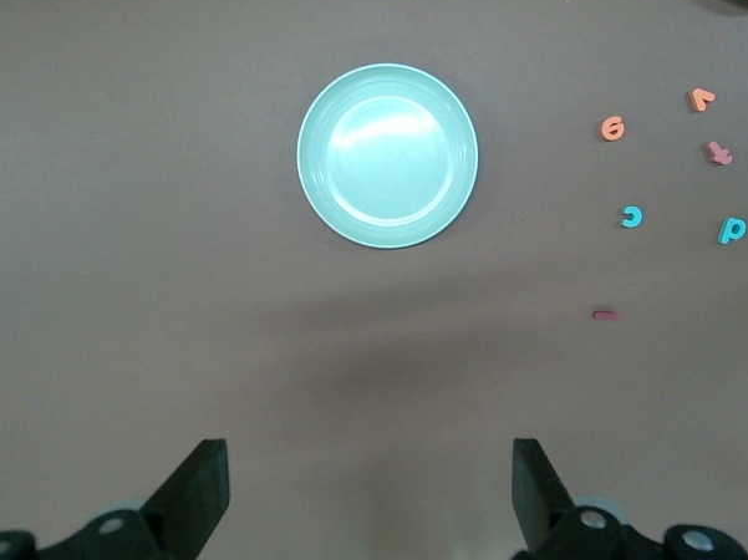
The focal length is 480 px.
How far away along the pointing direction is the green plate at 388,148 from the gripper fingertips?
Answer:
~15.6in
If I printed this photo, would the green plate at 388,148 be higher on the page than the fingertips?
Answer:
yes
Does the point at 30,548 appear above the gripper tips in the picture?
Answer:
no
